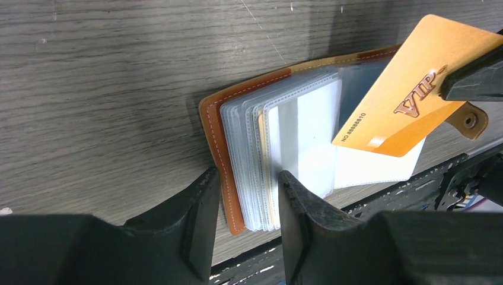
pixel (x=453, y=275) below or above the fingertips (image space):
Below.
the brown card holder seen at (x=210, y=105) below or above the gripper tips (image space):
Above.
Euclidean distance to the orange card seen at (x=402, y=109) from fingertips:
10 centimeters.
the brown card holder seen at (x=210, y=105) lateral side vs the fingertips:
Left.
